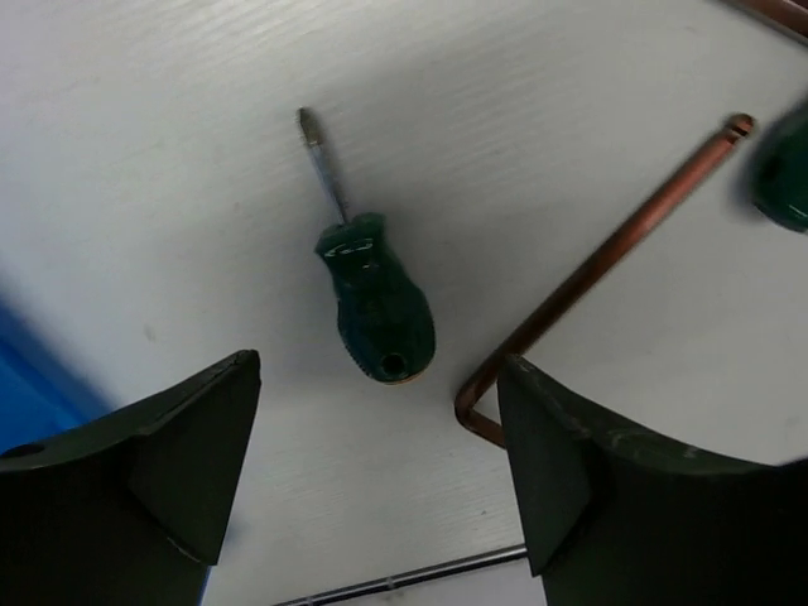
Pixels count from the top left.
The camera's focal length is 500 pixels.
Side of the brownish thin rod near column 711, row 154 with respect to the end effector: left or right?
Confirmed: right.
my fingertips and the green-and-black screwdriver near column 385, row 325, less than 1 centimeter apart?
No.
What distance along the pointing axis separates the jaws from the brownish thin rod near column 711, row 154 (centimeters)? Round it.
Looks like 7 centimeters.
